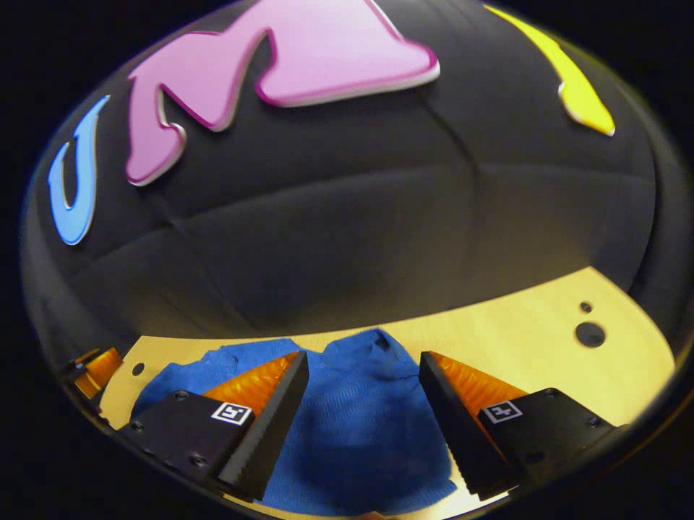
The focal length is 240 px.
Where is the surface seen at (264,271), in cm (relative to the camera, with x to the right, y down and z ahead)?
(-10.0, 1.6, 26.6)

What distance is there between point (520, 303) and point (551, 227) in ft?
0.45

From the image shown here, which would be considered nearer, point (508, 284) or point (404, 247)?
point (404, 247)

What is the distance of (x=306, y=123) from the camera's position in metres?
0.17

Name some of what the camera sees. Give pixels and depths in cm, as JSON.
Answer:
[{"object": "garment", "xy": [358, 426], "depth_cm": 16.2}]

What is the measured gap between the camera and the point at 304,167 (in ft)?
0.63

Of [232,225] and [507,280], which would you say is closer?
[232,225]

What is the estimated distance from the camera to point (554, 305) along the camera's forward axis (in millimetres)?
235

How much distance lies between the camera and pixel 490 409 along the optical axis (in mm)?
59

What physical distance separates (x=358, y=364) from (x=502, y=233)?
246mm

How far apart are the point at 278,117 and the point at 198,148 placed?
92 mm

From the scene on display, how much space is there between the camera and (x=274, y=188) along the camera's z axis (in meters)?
0.20

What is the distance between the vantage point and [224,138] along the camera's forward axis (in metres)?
0.17

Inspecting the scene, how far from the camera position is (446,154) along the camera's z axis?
18.1 centimetres

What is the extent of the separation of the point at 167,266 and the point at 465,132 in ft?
1.35

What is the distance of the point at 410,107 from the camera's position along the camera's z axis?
0.15 m

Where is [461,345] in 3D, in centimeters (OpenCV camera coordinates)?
(14.1, 12.1, 24.3)

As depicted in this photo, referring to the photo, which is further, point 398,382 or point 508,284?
point 508,284
